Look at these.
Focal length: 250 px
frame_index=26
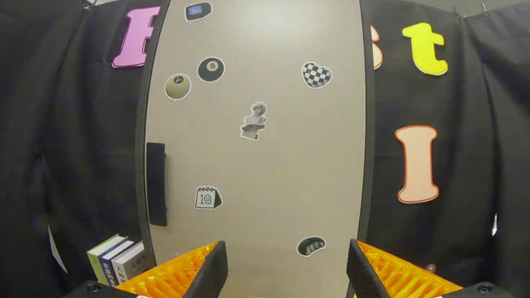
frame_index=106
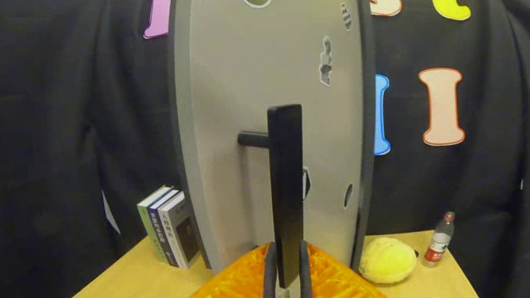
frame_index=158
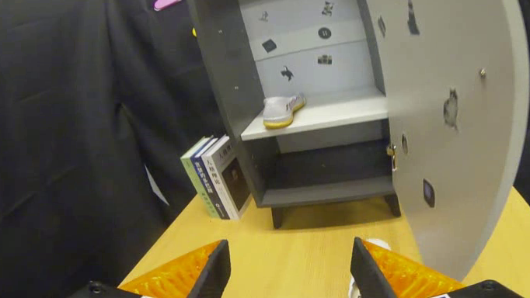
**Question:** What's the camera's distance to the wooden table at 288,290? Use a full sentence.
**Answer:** The estimated depth of the wooden table at 288,290 from the camera is 47.1 cm.

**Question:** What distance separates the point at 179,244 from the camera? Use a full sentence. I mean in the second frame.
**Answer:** The camera's distance to the point at 179,244 comes out to 69.4 cm.

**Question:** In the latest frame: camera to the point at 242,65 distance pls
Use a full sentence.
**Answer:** Relative to the camera, the point at 242,65 sits at a depth of 64.6 cm.

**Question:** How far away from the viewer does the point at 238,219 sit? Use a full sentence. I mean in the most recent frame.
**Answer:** The depth of the point at 238,219 is 78.9 cm.

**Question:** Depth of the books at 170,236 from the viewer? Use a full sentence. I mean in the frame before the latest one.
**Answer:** The books at 170,236 are at a depth of 68.7 cm.

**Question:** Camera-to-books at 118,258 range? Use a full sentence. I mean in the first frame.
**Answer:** The depth of the books at 118,258 is 48.9 cm.

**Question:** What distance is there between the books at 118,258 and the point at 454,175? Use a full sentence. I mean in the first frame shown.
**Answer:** The segment joining the books at 118,258 and the point at 454,175 has a length of 104.4 cm.

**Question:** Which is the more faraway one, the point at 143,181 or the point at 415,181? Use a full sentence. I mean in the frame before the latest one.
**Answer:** Of the point at 143,181 and the point at 415,181, the one sitting further away is the point at 143,181.

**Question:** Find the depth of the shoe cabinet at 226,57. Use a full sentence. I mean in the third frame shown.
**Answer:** The camera is separated from the shoe cabinet at 226,57 by 55.7 cm.

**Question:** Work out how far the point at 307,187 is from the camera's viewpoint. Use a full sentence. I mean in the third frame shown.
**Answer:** The estimated depth of the point at 307,187 from the camera is 63.0 cm.

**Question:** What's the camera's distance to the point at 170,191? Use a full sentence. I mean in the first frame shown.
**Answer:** The estimated depth of the point at 170,191 from the camera is 37.4 cm.

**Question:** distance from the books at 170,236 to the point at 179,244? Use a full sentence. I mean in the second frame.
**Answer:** The real-world distance between the books at 170,236 and the point at 179,244 is approximately 3.8 cm.

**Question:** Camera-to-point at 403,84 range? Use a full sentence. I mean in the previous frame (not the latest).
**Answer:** The point at 403,84 appears at a camera distance of 67.2 cm.

